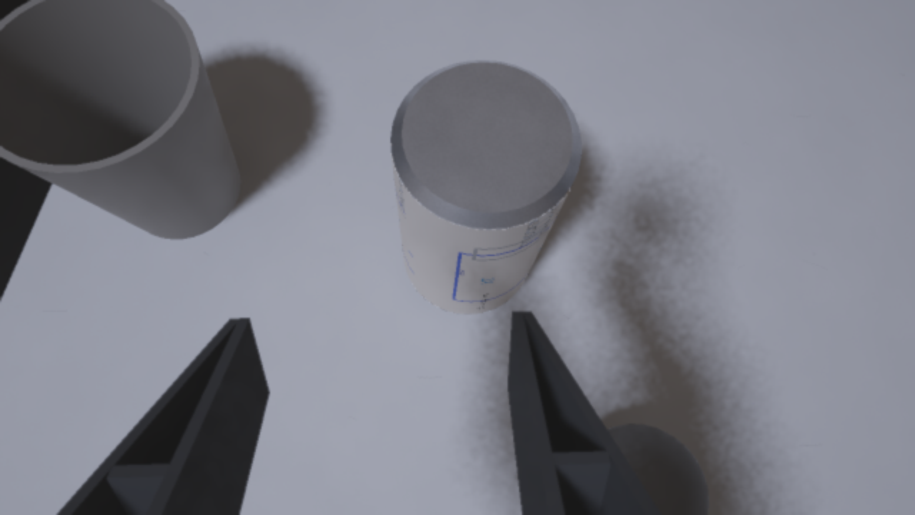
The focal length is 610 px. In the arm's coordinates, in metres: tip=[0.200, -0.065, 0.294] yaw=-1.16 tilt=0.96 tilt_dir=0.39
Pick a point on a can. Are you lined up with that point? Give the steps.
Can: at (479, 179)
Where the gripper would land, going straight down: (414, 431)
Offset right in the image ≈ 0.024 m
Offset up in the image ≈ 0.071 m
Image right, in the arm's axes = (cos(yaw), sin(yaw)) = (cos(-1.16), sin(-1.16)) = (0.399, -0.917)
Image up, in the arm's axes = (-sin(yaw), cos(yaw)) = (0.917, 0.399)
Move = offset right × image right + offset up × image up = 0.024 × (0.399, -0.917) + 0.071 × (0.917, 0.399) = (0.075, 0.006) m
Goal = tip + move = (0.200, -0.065) + (0.075, 0.006) = (0.275, -0.059) m
Length of the move = √(0.075² + 0.006²) = 0.075 m
Lined up (within 0.02 m)? 0.075 ≥ 0.02, so no
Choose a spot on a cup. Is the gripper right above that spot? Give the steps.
Cup: at (110, 103)
Where the gripper would land, going straight down: (414, 431)
Offset right in the image ≈ -0.145 m
Offset up in the image ≈ 0.154 m
Image right, in the arm's axes = (cos(yaw), sin(yaw)) = (cos(-1.16), sin(-1.16)) = (0.399, -0.917)
Image up, in the arm's axes = (-sin(yaw), cos(yaw)) = (0.917, 0.399)
Move = offset right × image right + offset up × image up = -0.145 × (0.399, -0.917) + 0.154 × (0.917, 0.399) = (0.083, 0.194) m
Goal = tip + move = (0.200, -0.065) + (0.083, 0.194) = (0.283, 0.129) m
Length of the move = √(0.083² + 0.194²) = 0.211 m
Lined up (within 0.02 m)? 0.211 ≥ 0.02, so no
